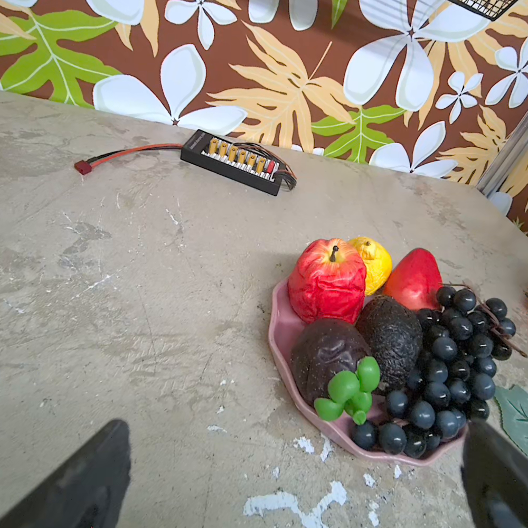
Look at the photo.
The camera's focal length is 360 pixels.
**What is the projected distance from the fingertips to the pink fruit bowl seen at column 281, row 312 along the approach direction?
A: 0.196 metres
B: 0.102 metres**
A

**What side-to-side motion aligns the claw with the pink fruit bowl seen at column 281, row 312?**
left: 0.014 metres

